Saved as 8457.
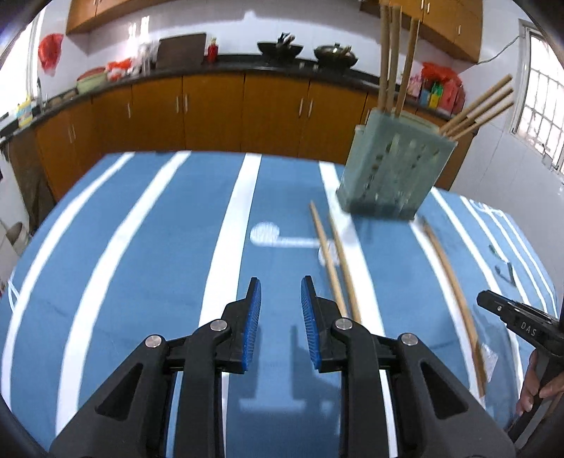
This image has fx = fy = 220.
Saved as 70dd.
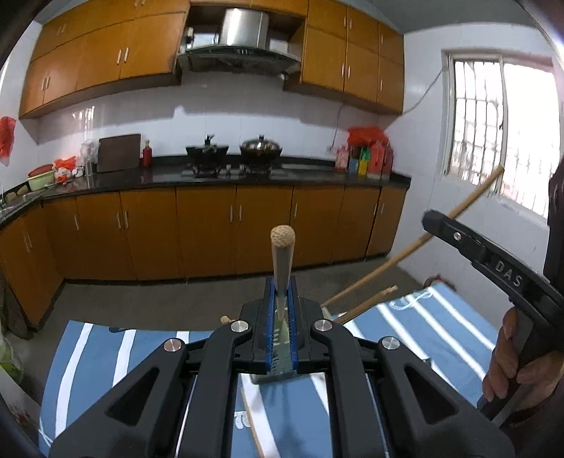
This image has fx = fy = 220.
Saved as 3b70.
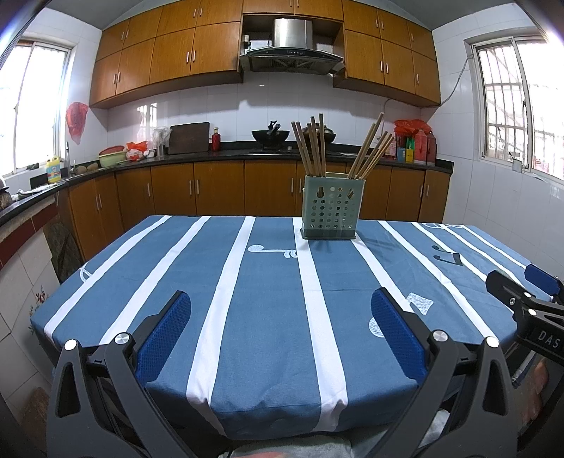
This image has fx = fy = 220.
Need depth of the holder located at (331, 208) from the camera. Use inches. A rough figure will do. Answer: 19
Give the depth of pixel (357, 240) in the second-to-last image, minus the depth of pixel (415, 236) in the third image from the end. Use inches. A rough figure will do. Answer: 62
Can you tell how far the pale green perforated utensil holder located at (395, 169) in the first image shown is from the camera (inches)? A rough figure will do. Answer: 9
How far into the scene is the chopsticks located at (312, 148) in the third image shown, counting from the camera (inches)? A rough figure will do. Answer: 16
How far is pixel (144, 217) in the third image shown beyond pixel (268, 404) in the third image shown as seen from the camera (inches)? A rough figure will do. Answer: 57
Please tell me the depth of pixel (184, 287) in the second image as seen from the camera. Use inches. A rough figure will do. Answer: 57
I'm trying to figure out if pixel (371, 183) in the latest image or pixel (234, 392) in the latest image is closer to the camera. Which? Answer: pixel (234, 392) in the latest image
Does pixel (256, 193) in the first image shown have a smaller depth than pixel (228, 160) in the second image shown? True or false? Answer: true
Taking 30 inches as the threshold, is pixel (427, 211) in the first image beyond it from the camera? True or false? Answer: false
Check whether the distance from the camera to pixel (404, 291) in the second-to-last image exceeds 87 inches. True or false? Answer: false
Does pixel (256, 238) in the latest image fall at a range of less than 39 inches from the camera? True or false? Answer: true
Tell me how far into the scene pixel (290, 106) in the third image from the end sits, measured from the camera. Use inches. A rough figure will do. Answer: 47
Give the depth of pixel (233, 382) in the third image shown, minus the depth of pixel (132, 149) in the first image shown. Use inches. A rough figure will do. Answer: -42
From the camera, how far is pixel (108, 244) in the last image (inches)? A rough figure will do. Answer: 54
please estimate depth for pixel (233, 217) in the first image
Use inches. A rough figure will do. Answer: 10
